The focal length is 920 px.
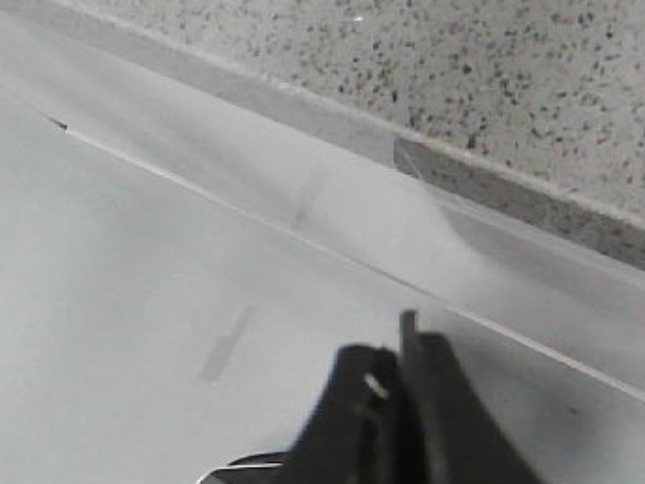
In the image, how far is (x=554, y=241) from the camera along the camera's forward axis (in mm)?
294

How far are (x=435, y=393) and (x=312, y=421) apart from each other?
1.3cm

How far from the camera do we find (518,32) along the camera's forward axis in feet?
0.833

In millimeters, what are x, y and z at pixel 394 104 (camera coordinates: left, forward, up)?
(-21, 260, 39)

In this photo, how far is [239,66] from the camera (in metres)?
0.282

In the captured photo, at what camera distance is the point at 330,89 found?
0.881ft

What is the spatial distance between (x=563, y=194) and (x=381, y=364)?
0.141 m

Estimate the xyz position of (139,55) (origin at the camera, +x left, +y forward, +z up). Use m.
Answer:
(0.064, 0.325, 0.066)

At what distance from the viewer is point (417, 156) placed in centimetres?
26.5

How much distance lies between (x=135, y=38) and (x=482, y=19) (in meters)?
0.118

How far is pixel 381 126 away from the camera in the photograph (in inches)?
10.23

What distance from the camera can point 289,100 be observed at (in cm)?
27.8

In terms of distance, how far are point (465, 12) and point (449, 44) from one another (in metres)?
0.011

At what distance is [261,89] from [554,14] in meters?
0.090

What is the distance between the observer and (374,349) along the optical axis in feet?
0.368

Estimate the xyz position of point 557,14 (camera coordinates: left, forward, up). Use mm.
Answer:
(-66, 252, 64)

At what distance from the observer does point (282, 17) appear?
11.13 inches
